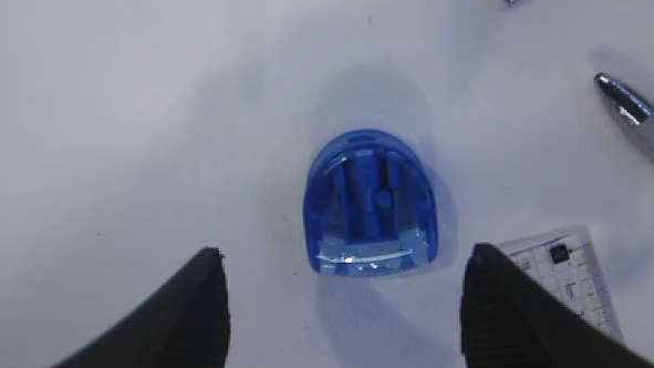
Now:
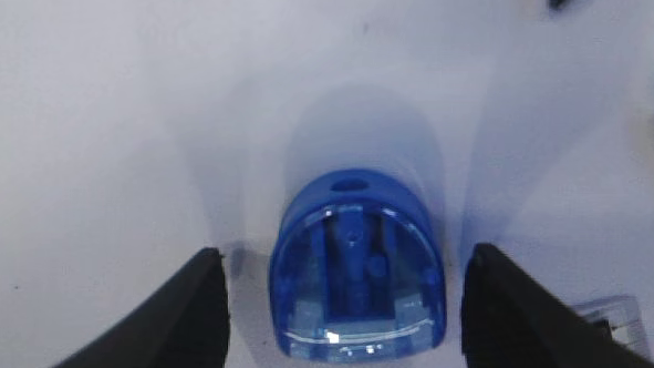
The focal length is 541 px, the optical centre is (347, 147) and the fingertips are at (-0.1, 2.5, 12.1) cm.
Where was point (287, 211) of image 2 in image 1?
[313, 162]
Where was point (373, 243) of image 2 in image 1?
[381, 180]
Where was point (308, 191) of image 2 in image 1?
[329, 146]
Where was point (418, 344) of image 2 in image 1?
[418, 260]
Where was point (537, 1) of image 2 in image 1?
out of view
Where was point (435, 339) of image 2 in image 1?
[430, 257]
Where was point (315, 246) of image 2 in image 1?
[338, 184]
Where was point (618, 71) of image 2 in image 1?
[559, 47]
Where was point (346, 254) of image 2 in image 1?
[361, 190]
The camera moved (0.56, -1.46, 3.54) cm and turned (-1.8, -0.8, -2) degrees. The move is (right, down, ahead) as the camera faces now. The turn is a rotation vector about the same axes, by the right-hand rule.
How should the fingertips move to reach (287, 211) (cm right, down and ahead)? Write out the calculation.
Match in image 1: (313, 162)
Lens distortion: small
Without the rotation = (313, 162) rotated by (1.8, 0.8, 2) degrees = (320, 144)
Parallax in y = 144 - 211 = -67 px
Pixels from centre = 144 - 147 = -3 px
Depth = (focal length * move down - pixels from centre * move ahead) / parallax = (541 * (-1.46) - (-3) * 3.54) / (-67) = (-789.86 - (-10.62)) / (-67) = -779.24 / (-67) = 11.6 cm
Right of the camera = (x - centre x) * depth / focal length = (287 - 347) * 11.6 / 541 = -1.3 cm
Down from the camera = (y - centre y) * depth / focal length = (211 - 147) * 11.6 / 541 = 1.4 cm
From the fingertips = (right, down, depth) - fingertips = (-1.3, 1.4, 11.6) - (-0.1, 2.5, 12.1) = (-1.2, -1.1, -0.5) cm
If I closed now, would that point be between the fingertips? maybe
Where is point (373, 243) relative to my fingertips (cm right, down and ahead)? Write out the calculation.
Match in image 1: (381, 180)
Lens distortion: small
Without the rotation = (381, 180) rotated by (1.8, 0.8, 2) degrees = (388, 164)
Parallax in y = 164 - 243 = -79 px
Pixels from centre = 164 - 147 = 17 px
Depth = (focal length * move down - pixels from centre * move ahead) / parallax = (541 * (-1.46) - 17 * 3.54) / (-79) = (-789.86 - 60.18) / (-79) = -850.04 / (-79) = 10.8 cm
Right of the camera = (x - centre x) * depth / focal length = (373 - 347) * 10.8 / 541 = 0.5 cm
Down from the camera = (y - centre y) * depth / focal length = (243 - 147) * 10.8 / 541 = 1.9 cm
From the fingertips = (right, down, depth) - fingertips = (0.5, 1.9, 10.8) - (-0.1, 2.5, 12.1) = (0.6, -0.6, -1.3) cm
If I closed now, would that point be between the fingertips? maybe
